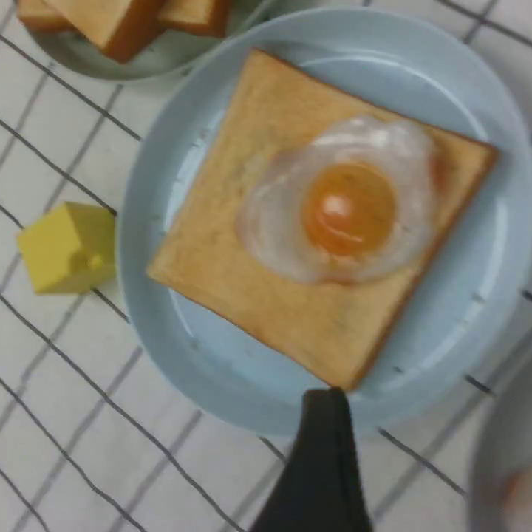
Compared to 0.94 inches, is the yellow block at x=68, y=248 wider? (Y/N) Y
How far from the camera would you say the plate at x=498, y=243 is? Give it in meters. About 0.281 meters from the camera.
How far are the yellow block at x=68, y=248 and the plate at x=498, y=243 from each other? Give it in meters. Somewhere around 0.202 meters.
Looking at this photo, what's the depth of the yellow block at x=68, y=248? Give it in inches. Roughly 13.2 inches.
